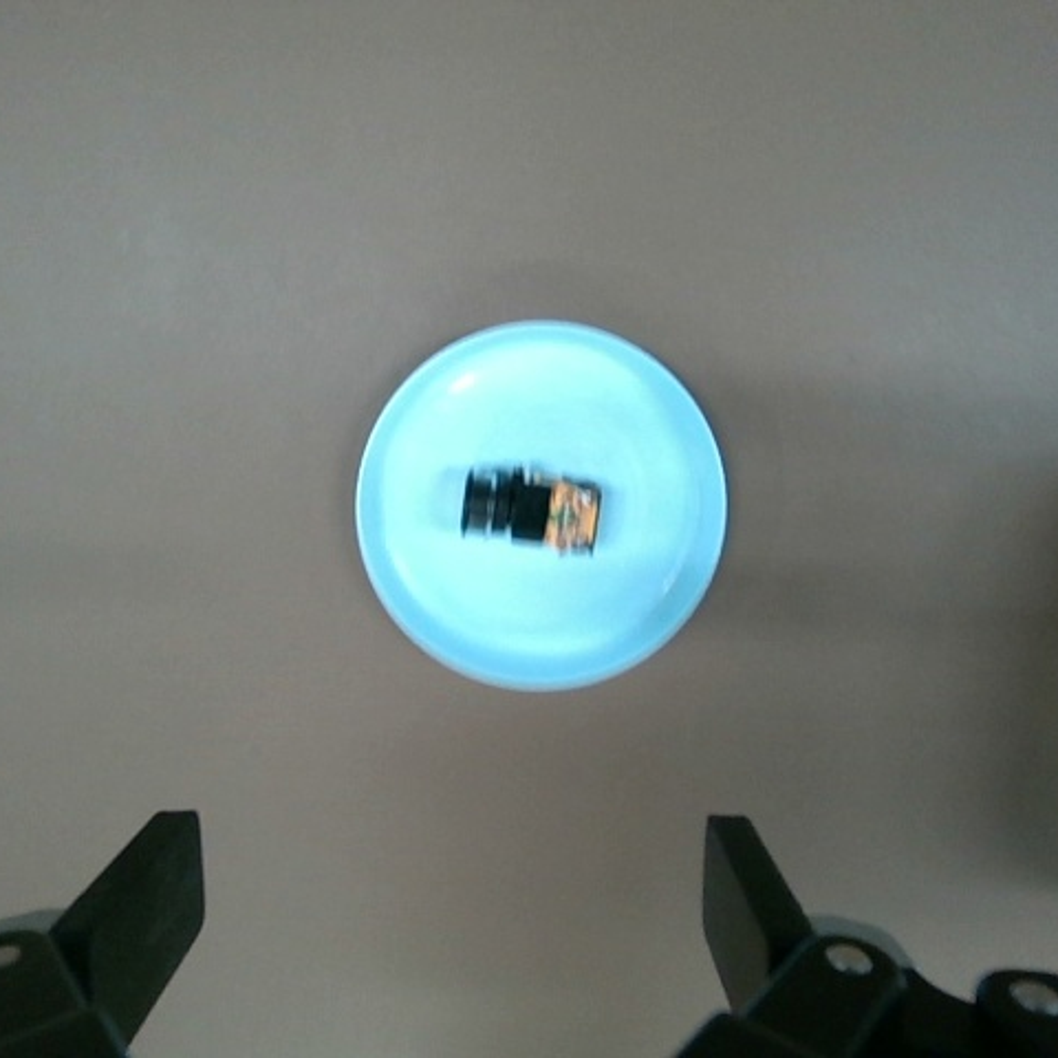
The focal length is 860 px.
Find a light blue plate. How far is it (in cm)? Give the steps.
Location: (560, 397)
Edges: (410, 637), (670, 377)
Apparent span = √((670 − 410)² + (637 − 377)²) = 368 px
True span ≈ 18.7 cm
Depth = focal length × true span / apparent span = 860 × 18.7 / 368 = 43.7 cm
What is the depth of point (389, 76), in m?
0.404
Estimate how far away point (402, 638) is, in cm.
46.3
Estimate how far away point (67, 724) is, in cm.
47.5
